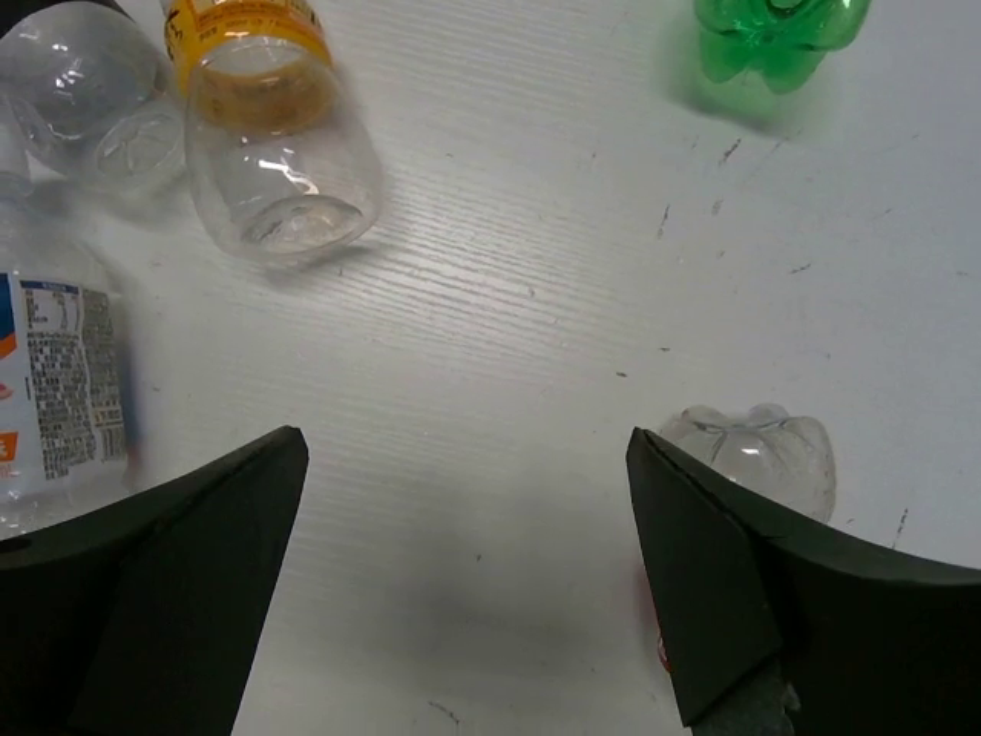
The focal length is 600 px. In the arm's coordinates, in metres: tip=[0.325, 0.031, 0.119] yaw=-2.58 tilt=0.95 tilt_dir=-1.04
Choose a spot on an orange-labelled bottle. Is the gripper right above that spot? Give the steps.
Orange-labelled bottle: pixel (269, 137)
Going straight down, the gripper lands at: (465, 432)
Error right in the image: about -0.077 m
Error up in the image: about 0.114 m
Image right, in the arm's axes = (cos(yaw), sin(yaw)) = (cos(-2.58), sin(-2.58)) = (-0.846, -0.533)
Image up, in the arm's axes = (-sin(yaw), cos(yaw)) = (0.533, -0.846)
Move = error right * image right + error up * image up = -0.077 * (-0.846, -0.533) + 0.114 * (0.533, -0.846) = (0.126, -0.055) m
New position = tip + move = (0.325, 0.031) + (0.126, -0.055) = (0.451, -0.024) m
Distance to move = sqrt(0.126^2 + (-0.055)^2) = 0.137 m
Lined up (within 0.02 m)? 0.137 >= 0.02, so no
